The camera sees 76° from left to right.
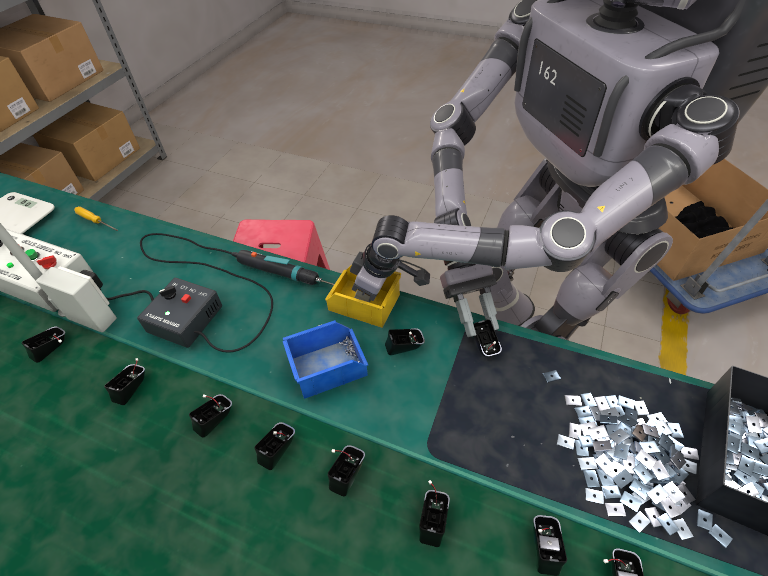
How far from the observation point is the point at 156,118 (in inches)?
119.89

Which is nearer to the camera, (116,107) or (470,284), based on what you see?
(470,284)

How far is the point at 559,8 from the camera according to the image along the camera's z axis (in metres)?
0.955

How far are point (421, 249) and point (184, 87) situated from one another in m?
3.128

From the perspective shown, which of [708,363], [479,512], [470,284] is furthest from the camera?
[708,363]

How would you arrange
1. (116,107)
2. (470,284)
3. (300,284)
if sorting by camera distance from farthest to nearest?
1. (116,107)
2. (300,284)
3. (470,284)

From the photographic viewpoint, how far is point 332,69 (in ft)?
11.163

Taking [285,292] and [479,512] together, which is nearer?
[479,512]

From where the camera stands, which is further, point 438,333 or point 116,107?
point 116,107

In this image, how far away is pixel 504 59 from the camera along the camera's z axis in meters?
1.089

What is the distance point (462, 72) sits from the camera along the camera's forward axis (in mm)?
3309

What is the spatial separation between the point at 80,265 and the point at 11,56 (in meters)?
1.571

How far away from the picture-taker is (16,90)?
2.001 metres

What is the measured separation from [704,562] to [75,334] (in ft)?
3.892

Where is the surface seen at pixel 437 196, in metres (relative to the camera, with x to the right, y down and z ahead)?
(0.111, -0.189, 1.010)

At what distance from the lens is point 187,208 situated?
2455 millimetres

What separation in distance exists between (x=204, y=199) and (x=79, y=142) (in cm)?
60.6

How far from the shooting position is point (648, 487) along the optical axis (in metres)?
0.771

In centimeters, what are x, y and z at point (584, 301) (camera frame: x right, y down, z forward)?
(50.3, 3.4, 122.6)

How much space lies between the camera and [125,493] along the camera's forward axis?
2.621 ft

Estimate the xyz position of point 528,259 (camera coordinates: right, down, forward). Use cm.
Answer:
(23.4, -4.6, 79.1)

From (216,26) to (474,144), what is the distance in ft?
6.904

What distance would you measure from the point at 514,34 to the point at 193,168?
2085 millimetres
